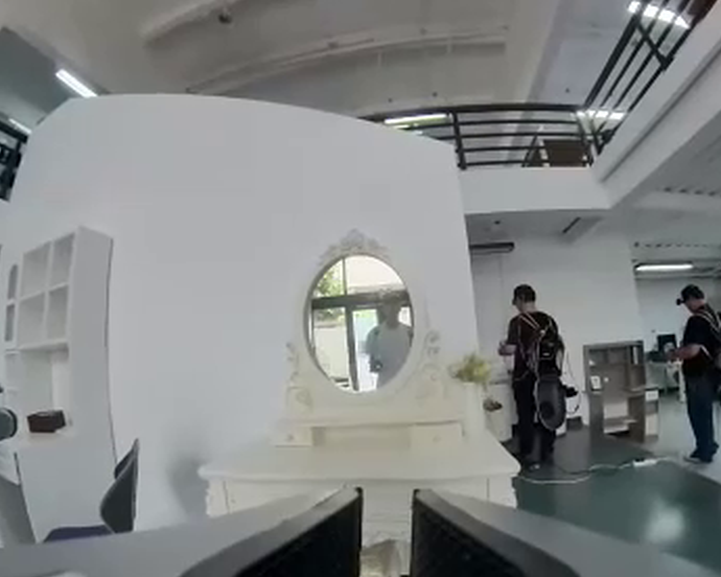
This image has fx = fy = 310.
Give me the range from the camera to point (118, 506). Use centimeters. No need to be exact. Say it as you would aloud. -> seventy-six centimetres
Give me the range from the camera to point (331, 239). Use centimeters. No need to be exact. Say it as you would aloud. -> one hundred thirty-seven centimetres
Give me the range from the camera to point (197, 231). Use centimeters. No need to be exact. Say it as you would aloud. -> one hundred fifty-four centimetres
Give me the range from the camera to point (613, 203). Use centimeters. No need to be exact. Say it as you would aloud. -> two hundred forty-nine centimetres
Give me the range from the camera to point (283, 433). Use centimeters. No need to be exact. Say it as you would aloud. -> one hundred twelve centimetres
